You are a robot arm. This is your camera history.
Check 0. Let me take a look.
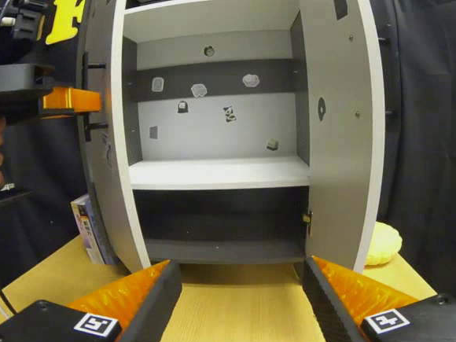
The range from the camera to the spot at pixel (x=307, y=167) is 0.59 m.
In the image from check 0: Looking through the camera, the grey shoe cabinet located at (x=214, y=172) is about 0.60 m away.
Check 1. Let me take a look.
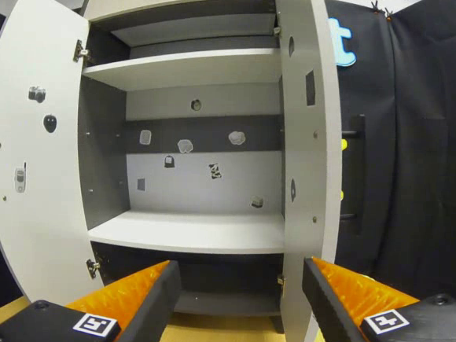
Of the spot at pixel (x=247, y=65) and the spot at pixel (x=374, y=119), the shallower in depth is the spot at pixel (x=247, y=65).
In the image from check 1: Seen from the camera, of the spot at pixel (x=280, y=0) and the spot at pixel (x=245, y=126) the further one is the spot at pixel (x=245, y=126).
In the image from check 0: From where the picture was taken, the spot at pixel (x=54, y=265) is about 0.63 m away.
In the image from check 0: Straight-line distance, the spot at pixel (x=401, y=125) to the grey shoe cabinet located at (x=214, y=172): 0.94 m.
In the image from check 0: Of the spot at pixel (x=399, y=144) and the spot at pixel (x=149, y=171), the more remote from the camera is the spot at pixel (x=399, y=144).
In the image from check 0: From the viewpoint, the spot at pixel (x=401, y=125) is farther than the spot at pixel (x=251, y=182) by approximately 0.44 m.
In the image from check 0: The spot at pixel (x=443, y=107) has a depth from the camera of 0.71 m.
